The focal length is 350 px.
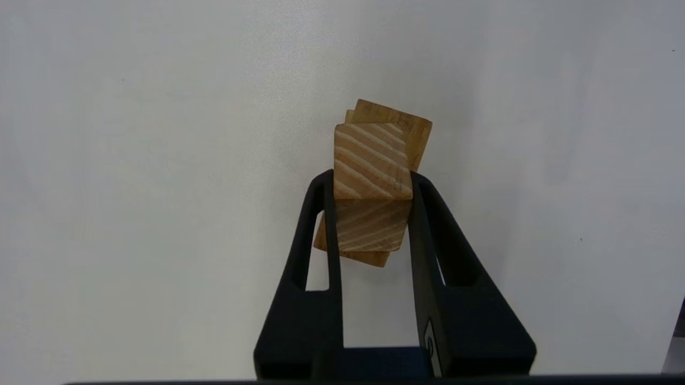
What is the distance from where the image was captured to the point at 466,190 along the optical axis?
0.175 meters

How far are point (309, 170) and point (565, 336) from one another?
0.168m

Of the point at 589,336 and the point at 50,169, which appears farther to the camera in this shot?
the point at 589,336

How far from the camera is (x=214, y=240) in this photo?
17.5cm

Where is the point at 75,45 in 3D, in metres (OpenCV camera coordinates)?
(-0.125, -0.070, 0.157)

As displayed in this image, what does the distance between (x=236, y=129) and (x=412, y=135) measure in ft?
0.285

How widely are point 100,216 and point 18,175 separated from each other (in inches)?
1.65

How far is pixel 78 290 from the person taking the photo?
0.177 metres

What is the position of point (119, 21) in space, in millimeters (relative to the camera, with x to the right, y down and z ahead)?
(-104, -81, 156)

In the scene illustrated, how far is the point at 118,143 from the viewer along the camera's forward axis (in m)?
0.165

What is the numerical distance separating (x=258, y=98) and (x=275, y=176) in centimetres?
3.8

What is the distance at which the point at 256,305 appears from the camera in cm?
18.1

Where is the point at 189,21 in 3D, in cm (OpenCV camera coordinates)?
(-7.3, -8.1, 15.7)

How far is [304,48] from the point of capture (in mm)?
161

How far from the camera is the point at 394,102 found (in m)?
0.167

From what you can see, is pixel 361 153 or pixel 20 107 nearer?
pixel 361 153

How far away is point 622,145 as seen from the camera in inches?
6.87

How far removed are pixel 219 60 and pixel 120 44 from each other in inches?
1.80

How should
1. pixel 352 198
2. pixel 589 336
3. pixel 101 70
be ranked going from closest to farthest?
1. pixel 352 198
2. pixel 101 70
3. pixel 589 336

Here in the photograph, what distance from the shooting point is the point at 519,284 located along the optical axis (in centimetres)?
18.4

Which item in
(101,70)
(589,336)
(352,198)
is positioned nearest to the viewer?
(352,198)

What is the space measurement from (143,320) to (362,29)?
0.606ft

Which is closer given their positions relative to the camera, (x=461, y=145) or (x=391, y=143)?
(x=391, y=143)
